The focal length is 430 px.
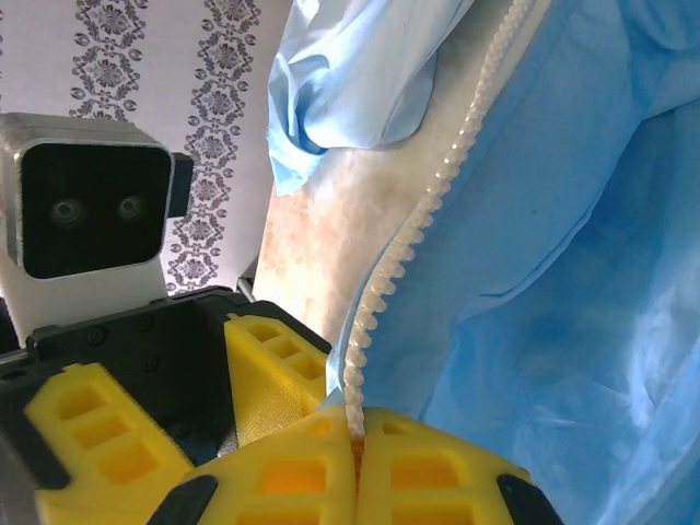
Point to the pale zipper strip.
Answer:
(438, 197)

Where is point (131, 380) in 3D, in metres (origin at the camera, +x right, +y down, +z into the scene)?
(-0.073, 0.038, 0.143)

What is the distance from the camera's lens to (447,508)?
5.9 cm

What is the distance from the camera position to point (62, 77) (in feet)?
1.638

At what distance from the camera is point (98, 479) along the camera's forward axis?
0.088 m

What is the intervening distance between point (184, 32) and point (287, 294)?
1.180ft

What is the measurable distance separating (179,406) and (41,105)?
512 mm

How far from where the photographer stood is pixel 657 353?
0.467ft

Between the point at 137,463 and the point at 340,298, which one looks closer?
the point at 137,463

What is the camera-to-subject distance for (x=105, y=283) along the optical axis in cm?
14.6

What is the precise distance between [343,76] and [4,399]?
30.5cm

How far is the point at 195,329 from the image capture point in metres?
0.160

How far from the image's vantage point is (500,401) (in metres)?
0.187

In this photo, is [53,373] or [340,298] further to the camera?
[340,298]

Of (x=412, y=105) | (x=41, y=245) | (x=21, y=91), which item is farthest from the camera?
(x=21, y=91)

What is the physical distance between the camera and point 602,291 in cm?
16.2

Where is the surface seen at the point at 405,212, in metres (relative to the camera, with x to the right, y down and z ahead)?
(0.040, -0.039, 0.310)
